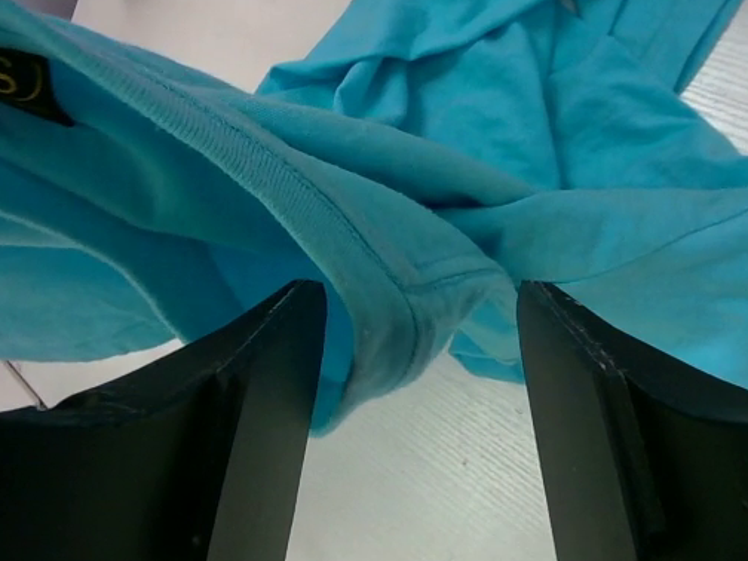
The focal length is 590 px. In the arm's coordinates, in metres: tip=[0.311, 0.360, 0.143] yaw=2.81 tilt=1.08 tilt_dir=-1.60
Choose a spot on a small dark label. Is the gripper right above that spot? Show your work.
Small dark label: pixel (14, 77)
Going straight down, the gripper lands at: (419, 294)
Offset right in the picture ~ -0.042 m
Offset up in the picture ~ 0.039 m
Picture right, in the arm's axes = (cos(yaw), sin(yaw)) = (cos(2.81), sin(2.81)) = (-0.946, 0.326)
Picture up, in the arm's axes = (-sin(yaw), cos(yaw)) = (-0.326, -0.946)
Move = offset right * picture right + offset up * picture up = -0.042 * (-0.946, 0.326) + 0.039 * (-0.326, -0.946) = (0.027, -0.051) m
Target = tip + move = (0.311, 0.360) + (0.027, -0.051) = (0.338, 0.309) m
Length of the move = sqrt(0.027**2 + (-0.051)**2) = 0.058 m
Lined up (within 0.02 m)? 0.058 >= 0.02, so no
